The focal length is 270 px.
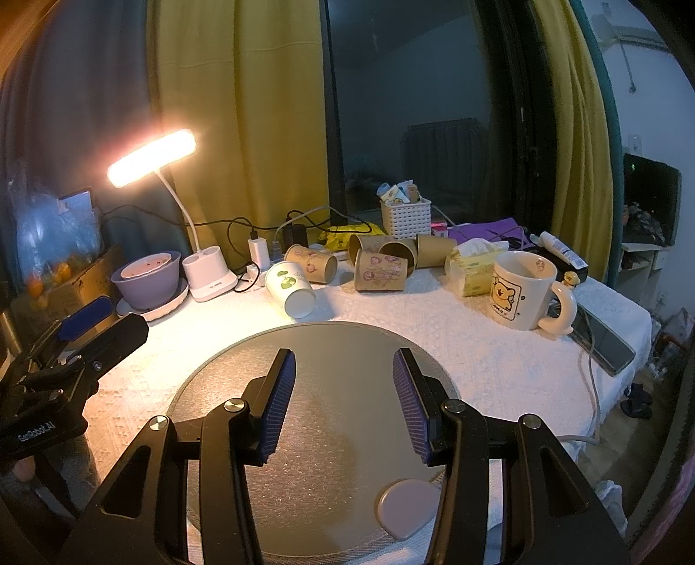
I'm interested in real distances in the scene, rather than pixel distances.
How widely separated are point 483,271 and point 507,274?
0.09m

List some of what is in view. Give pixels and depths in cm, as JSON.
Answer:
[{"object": "bear mug", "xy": [524, 291], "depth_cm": 28.7}, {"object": "tissue pack", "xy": [471, 265], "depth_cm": 39.2}, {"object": "cup", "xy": [290, 287], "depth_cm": 38.9}]

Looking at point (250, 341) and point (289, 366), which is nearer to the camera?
point (289, 366)

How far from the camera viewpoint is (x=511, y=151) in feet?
2.85

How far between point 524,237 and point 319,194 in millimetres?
486

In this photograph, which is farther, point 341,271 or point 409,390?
point 341,271

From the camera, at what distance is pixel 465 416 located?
0.227ft

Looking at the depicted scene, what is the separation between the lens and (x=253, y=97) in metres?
0.41

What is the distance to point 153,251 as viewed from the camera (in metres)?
0.51

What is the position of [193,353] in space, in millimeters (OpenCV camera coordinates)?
(-221, 100, 338)

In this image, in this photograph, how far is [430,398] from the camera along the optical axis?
8.2 centimetres

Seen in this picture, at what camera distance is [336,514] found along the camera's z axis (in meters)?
0.14

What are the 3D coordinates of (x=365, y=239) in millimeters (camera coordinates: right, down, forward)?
(43, -88, 523)

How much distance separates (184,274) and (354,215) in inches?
18.12

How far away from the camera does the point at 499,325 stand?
1.078 ft

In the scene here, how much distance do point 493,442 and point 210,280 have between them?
22.18 inches

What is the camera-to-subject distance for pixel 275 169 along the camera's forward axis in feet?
1.66

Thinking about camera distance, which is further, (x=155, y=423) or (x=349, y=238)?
(x=349, y=238)
